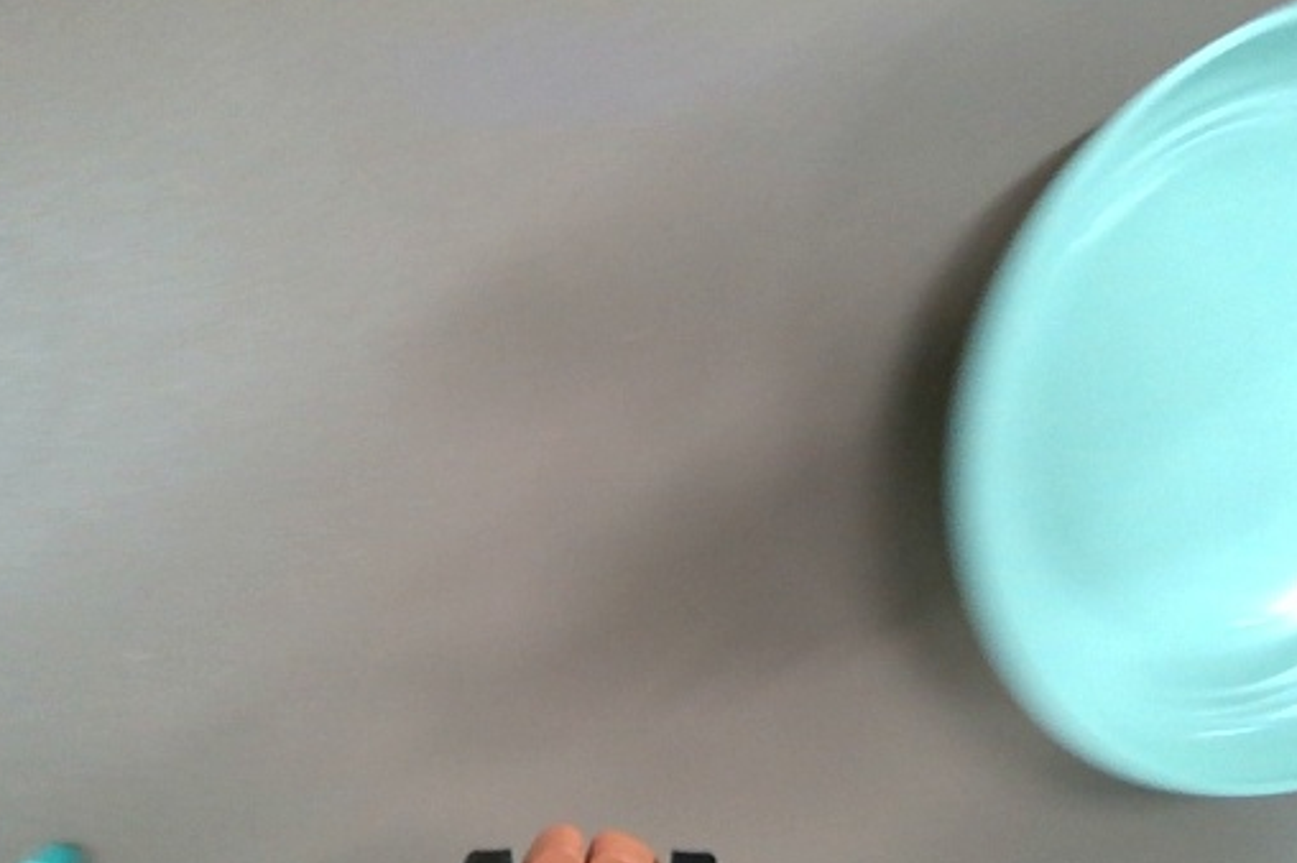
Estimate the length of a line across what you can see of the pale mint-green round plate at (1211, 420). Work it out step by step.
Real span ≈ 18.7 cm
Opposite edges: (1208, 47), (1208, 792)
Apparent span = 792 − 47 = 745 px
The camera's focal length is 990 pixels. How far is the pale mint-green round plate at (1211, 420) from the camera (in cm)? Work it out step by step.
Distance from the camera = focal length × real span / apparent span = 990 × 18.7 / 745 = 24.8 cm
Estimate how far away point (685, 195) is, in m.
0.227
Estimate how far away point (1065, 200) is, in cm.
22.8
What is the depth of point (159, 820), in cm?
24.3
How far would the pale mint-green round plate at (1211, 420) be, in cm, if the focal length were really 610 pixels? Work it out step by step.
Distance from the camera = focal length × real span / apparent span = 610 × 18.7 / 745 = 15.3 cm
